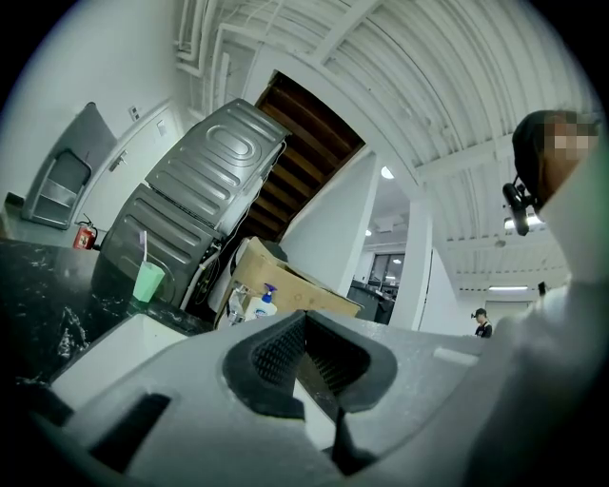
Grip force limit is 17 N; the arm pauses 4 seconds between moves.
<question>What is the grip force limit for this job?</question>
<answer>17 N</answer>
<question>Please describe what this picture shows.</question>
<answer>A fisheye view over a gripper shows a dark marbled counter with a green cup and straw, a white bottle with a blue pump, a cardboard box, large grey appliances, a staircase and two people in a white room.</answer>
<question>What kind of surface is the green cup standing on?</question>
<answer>It is on a dark, marbled countertop.</answer>
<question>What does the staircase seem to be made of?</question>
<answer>It looks like it is made of brown wood.</answer>
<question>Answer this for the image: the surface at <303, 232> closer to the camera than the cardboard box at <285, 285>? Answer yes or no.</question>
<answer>no</answer>
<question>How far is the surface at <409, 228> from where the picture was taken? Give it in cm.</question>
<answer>160.7</answer>
